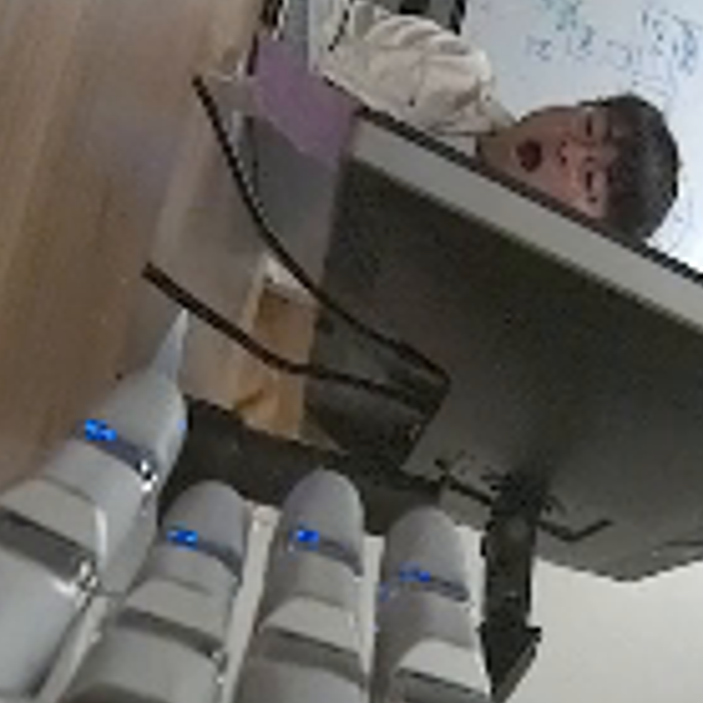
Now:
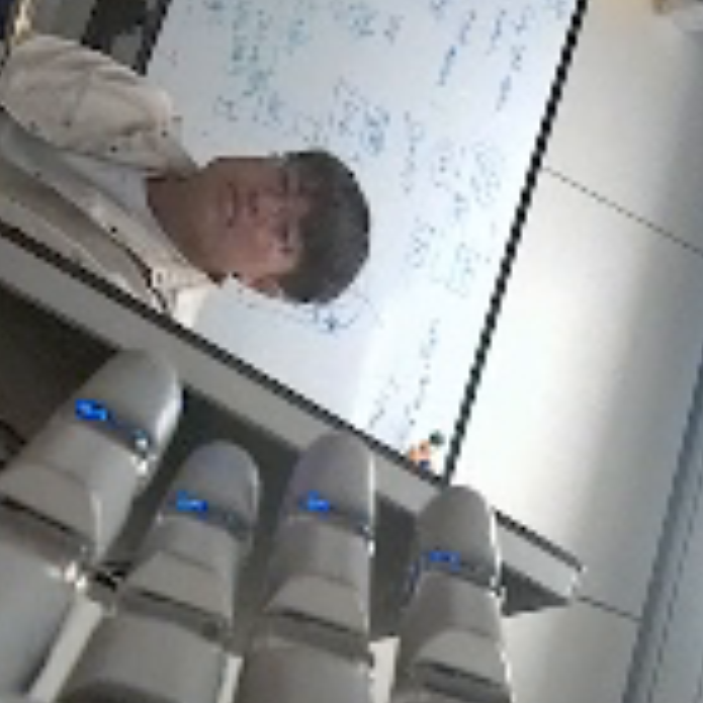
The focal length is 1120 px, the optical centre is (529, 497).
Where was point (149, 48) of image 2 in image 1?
[462, 2]
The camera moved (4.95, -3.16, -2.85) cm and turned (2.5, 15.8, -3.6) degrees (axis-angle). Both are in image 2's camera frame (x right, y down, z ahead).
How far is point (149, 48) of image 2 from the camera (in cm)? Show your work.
In image 1: (462, 2)
Lens distortion: small, but non-square pixels can throw off triangulation
Depth ≈ 199.8 cm
